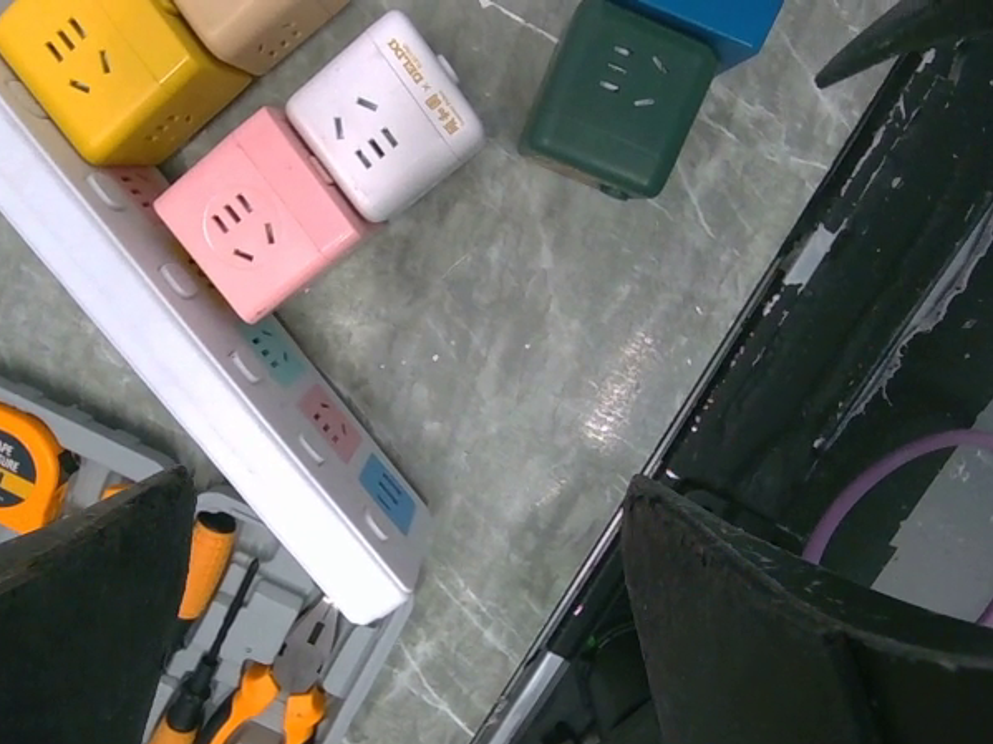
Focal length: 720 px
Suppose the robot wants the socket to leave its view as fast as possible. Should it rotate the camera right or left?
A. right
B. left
A

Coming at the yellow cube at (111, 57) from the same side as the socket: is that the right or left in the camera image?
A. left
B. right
B

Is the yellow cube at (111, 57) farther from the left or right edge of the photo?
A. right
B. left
A

